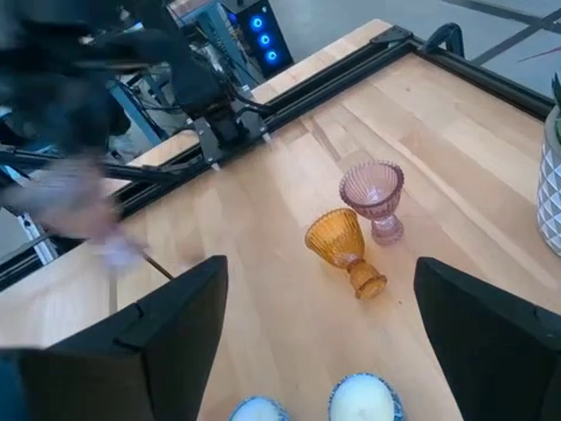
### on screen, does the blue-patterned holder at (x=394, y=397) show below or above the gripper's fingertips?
below

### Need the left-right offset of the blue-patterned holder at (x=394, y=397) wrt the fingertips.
7.6 centimeters to the right

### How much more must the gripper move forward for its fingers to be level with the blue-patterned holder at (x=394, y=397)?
14.6 centimeters

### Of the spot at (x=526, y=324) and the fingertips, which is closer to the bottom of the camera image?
the spot at (x=526, y=324)

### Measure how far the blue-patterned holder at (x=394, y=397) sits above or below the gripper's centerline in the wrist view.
20.3 centimeters down

